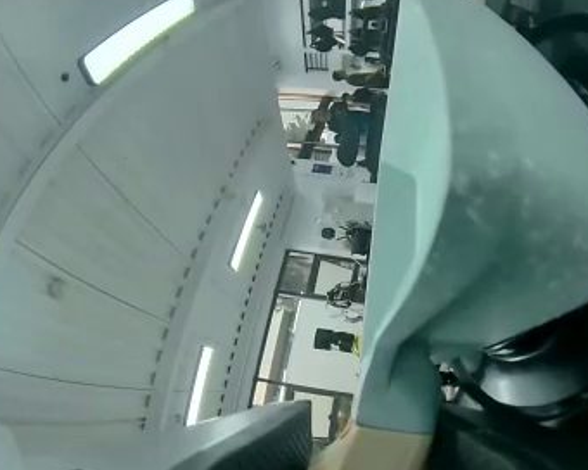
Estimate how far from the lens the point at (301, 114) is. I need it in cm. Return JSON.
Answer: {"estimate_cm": 647.5}
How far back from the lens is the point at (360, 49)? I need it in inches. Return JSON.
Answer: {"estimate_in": 94.5}
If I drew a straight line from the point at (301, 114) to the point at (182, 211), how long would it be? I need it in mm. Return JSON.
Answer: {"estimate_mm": 4743}
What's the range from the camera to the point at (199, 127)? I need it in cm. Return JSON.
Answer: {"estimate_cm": 284.5}
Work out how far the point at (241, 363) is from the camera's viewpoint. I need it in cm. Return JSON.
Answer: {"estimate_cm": 422.7}
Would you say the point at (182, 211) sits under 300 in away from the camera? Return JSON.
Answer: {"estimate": true}
